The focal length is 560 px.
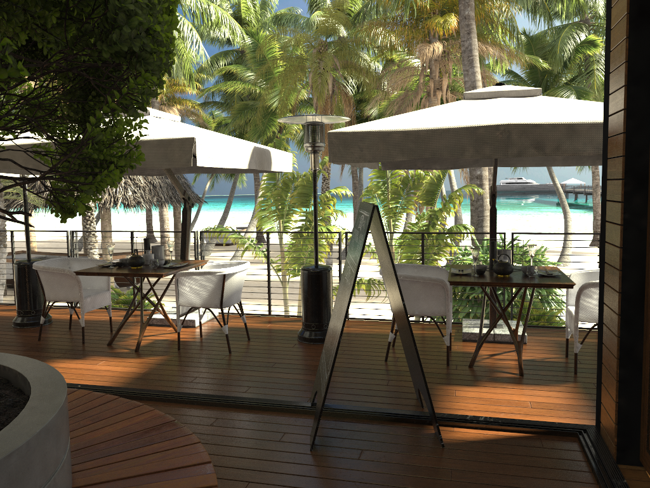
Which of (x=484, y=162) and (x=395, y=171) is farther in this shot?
(x=395, y=171)

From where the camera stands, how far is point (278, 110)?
22.2 m

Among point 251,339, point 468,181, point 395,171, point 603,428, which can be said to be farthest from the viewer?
point 468,181

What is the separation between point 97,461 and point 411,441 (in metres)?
1.89

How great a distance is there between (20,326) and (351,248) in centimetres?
439

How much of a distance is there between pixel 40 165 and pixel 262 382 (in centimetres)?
243

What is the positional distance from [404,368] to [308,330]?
3.83 feet

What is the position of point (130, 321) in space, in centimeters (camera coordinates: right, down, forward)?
(-222, 100, 642)

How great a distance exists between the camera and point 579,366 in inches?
181

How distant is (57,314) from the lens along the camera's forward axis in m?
6.84

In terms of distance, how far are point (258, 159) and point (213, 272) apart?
45.4 inches

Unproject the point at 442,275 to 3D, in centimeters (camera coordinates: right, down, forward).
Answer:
(106, 38, 509)

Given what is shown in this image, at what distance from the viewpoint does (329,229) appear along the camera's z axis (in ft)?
32.9

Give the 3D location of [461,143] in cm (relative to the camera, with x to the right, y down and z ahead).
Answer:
(88, -58, 365)

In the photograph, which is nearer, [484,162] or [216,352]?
[216,352]

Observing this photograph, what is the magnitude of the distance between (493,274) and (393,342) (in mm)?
1158

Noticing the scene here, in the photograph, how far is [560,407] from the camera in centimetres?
377

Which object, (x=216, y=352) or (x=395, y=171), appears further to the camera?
(x=395, y=171)

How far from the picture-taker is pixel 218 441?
3346 millimetres

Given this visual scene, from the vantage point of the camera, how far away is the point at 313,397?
3753 millimetres

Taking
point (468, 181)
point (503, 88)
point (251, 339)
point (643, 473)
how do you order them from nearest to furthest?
point (643, 473) < point (503, 88) < point (251, 339) < point (468, 181)

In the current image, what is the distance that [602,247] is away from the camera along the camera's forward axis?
326 cm

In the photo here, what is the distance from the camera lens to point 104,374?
180 inches
